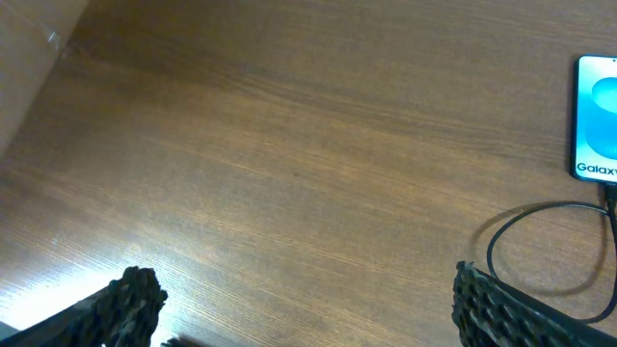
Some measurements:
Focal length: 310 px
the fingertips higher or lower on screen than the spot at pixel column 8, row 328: Higher
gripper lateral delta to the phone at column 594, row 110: Right by 33 centimetres
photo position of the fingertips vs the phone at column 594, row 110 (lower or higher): Lower
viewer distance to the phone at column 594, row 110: 36 centimetres
